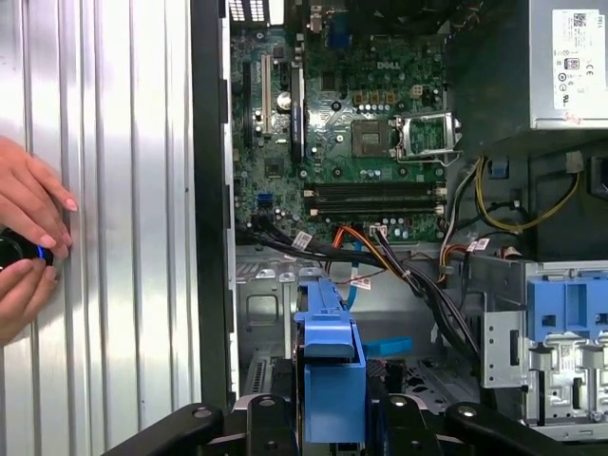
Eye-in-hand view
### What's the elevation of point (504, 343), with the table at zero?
15.3 cm

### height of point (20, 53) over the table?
0.0 cm

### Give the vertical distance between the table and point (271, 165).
1.6 cm

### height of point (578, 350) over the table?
15.4 cm

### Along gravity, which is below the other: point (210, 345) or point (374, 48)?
point (374, 48)

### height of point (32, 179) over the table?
3.1 cm

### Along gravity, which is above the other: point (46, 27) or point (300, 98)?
point (300, 98)

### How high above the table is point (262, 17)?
2.9 cm

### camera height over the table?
44.0 cm

